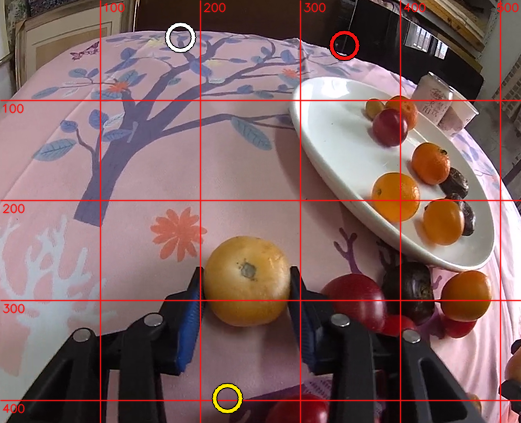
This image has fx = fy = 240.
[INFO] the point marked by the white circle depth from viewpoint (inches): 12.4
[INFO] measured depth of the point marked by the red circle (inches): 31.8
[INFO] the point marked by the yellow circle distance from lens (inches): 3.6
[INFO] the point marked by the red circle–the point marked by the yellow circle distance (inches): 44.4
